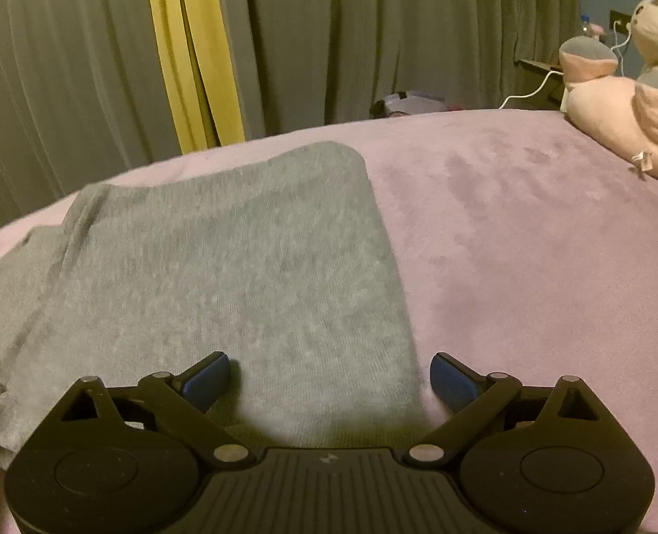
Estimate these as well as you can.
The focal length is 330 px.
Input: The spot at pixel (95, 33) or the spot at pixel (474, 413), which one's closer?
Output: the spot at pixel (474, 413)
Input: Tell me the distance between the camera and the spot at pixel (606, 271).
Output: about 19.6 cm
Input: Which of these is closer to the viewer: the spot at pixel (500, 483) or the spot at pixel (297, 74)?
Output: the spot at pixel (500, 483)
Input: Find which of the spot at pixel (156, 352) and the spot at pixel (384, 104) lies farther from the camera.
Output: the spot at pixel (384, 104)
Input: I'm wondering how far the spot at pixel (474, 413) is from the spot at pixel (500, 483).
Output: about 2.5 cm
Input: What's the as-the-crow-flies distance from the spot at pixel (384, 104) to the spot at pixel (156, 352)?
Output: about 128.4 cm
